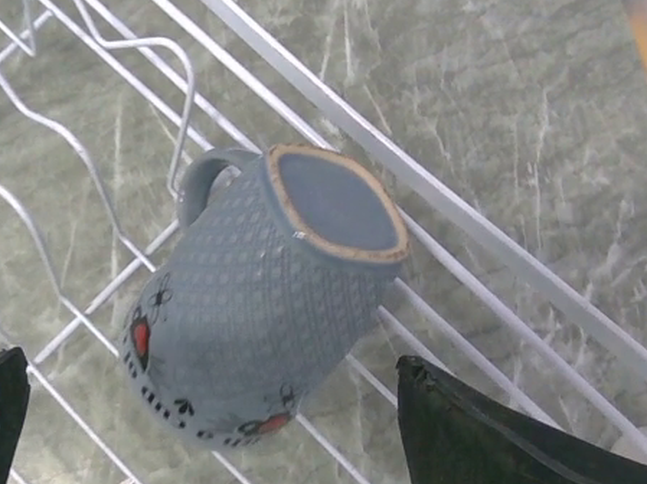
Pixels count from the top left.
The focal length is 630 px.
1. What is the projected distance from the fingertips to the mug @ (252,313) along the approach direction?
0.021 metres
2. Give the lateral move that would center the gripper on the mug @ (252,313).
0.011 metres to the right
